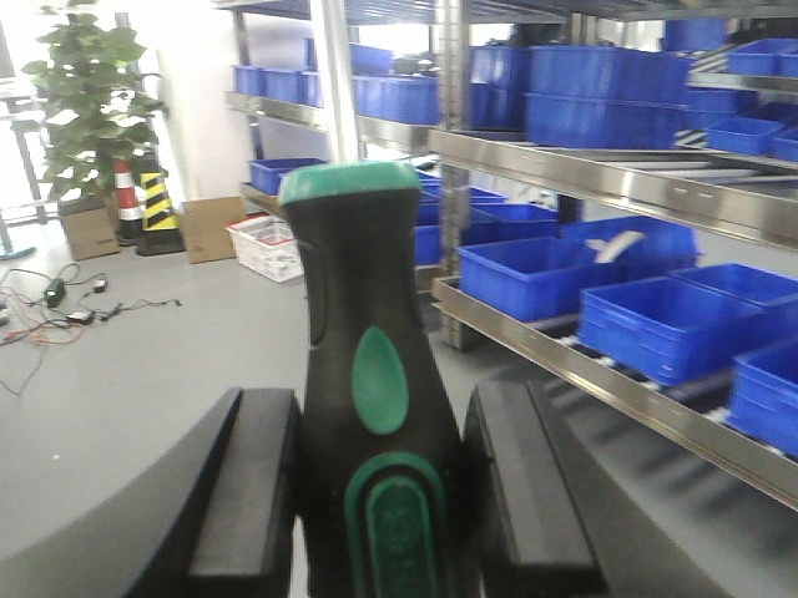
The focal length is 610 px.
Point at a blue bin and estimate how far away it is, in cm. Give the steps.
Location: (530, 279)
Endpoints: (460, 284), (618, 273)
Apparent size = √((618 − 460)² + (284 − 273)²) = 158 px
Physical size ≈ 51.5 cm
Distance from the camera = focal length × physical size ÷ apparent size = 610 × 51.5 ÷ 158 = 198.8 cm
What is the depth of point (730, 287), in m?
2.163
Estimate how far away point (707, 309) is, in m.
1.865
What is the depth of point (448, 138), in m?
1.918
